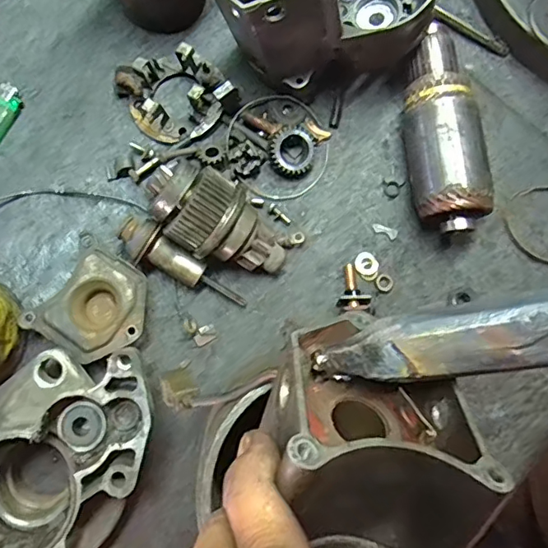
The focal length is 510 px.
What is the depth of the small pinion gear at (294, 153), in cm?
37.4
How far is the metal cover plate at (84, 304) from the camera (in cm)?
33.5
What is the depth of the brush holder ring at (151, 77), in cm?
36.9
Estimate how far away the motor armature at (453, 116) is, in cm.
35.5
